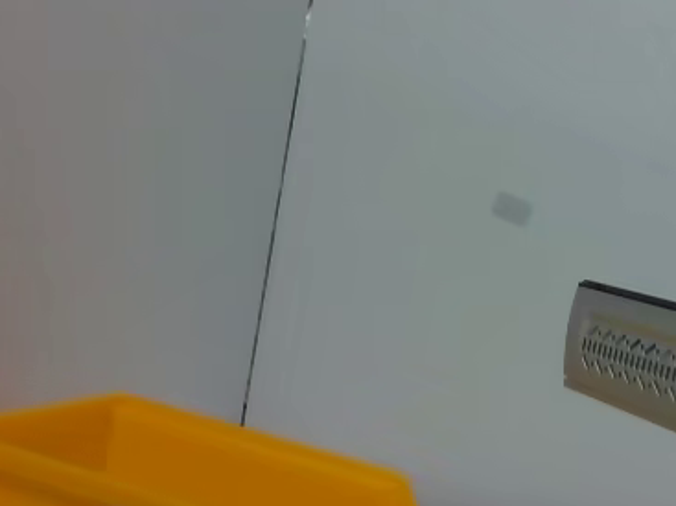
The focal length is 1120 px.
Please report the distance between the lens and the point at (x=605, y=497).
872 mm

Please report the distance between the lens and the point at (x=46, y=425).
575 mm

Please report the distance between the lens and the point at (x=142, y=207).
736 mm

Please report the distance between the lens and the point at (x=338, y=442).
936 mm

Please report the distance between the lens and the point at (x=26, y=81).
602 mm

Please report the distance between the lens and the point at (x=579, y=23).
863 mm

